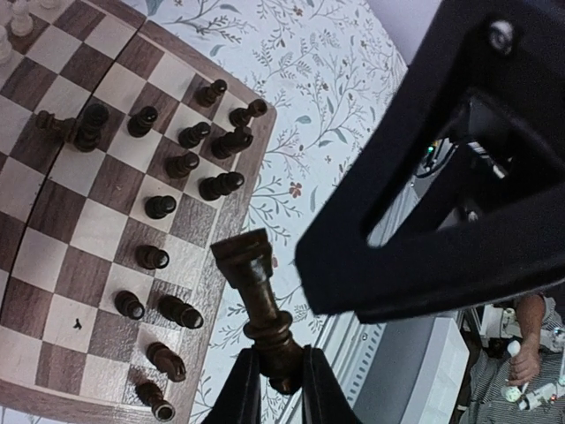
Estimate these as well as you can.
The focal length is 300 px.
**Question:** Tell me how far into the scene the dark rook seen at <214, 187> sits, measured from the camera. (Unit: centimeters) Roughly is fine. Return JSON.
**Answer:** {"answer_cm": 20}

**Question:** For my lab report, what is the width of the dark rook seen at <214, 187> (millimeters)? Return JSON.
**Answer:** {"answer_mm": 14}

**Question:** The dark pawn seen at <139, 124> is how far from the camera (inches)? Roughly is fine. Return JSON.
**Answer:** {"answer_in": 7}

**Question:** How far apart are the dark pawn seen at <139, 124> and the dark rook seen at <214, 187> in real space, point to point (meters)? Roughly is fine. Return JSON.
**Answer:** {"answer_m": 0.07}

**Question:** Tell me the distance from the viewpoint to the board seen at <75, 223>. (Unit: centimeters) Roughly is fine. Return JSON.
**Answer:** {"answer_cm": 15}

